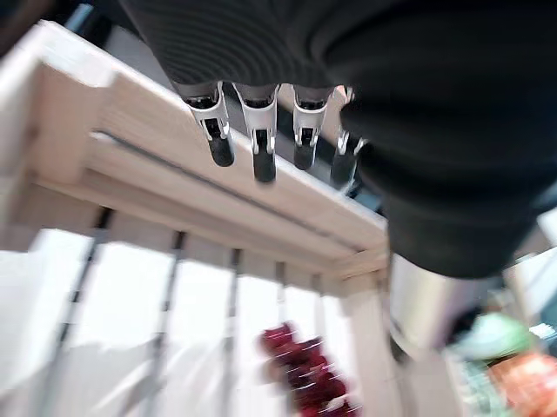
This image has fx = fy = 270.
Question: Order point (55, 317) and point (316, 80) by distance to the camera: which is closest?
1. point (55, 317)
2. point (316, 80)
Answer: 2. point (316, 80)

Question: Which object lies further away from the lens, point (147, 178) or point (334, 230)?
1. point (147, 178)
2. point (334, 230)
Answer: 2. point (334, 230)

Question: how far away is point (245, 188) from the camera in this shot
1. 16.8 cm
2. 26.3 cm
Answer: 2. 26.3 cm

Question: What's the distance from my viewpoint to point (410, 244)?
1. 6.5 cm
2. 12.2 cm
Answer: 1. 6.5 cm

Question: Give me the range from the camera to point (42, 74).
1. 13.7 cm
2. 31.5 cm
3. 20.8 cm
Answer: 1. 13.7 cm

